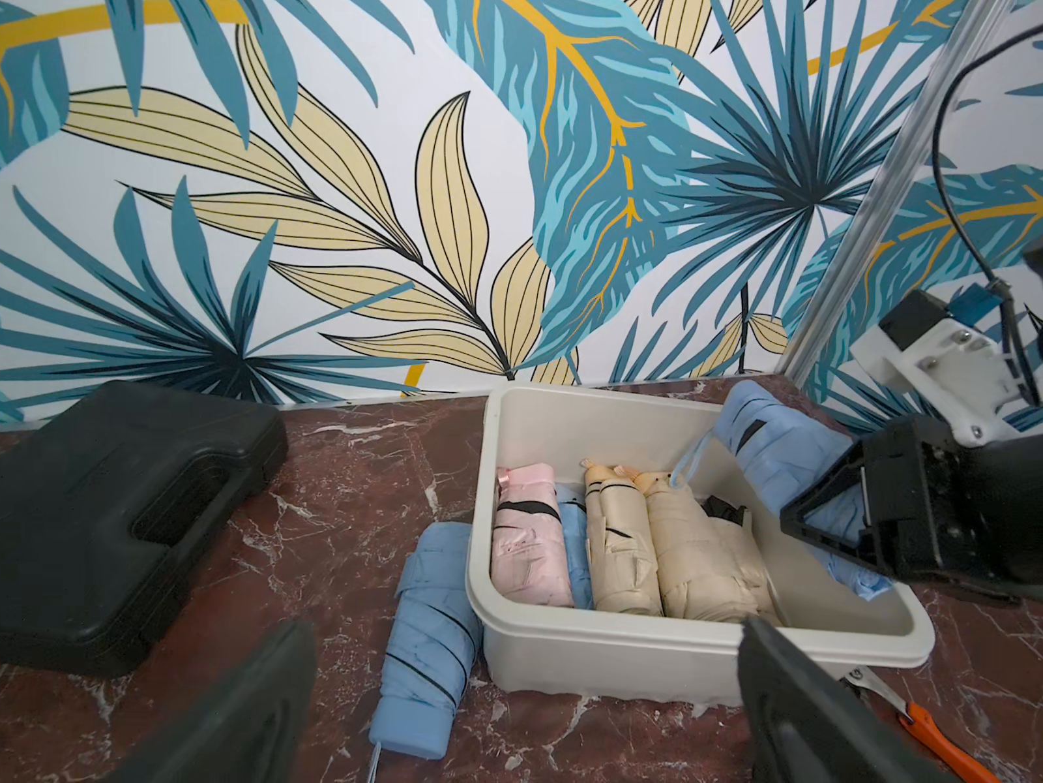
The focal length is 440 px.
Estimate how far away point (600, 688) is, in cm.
32.6
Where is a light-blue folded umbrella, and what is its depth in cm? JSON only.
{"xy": [777, 441], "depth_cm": 30.9}
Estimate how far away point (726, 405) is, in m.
0.373
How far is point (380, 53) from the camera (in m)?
0.419
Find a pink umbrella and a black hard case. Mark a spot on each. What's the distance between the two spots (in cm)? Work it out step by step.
Pink umbrella: pixel (529, 549), depth ≈ 35.6 cm
Black hard case: pixel (79, 529), depth ≈ 32.9 cm
Offset across the image ≈ 34.0 cm
Depth offset = 35.6 − 32.9 = 2.7 cm
Distance = √(offset across the image² + depth offset²) = √(34.0² + 2.7²) = 34.1 cm
